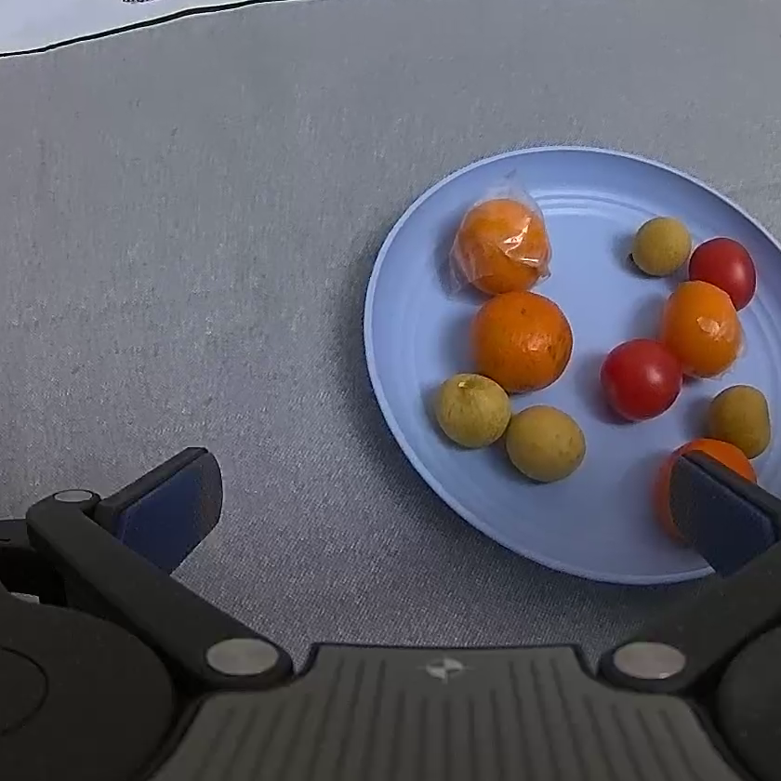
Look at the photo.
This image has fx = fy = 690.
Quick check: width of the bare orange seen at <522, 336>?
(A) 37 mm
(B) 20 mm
A

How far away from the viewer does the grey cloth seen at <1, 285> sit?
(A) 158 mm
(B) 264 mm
B

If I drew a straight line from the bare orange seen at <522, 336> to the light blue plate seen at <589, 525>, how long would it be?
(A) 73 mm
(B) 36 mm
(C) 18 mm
A

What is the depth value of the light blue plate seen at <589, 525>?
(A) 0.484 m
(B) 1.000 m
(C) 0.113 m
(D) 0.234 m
D

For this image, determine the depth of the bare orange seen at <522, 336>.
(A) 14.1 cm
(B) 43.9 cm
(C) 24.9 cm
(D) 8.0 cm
C

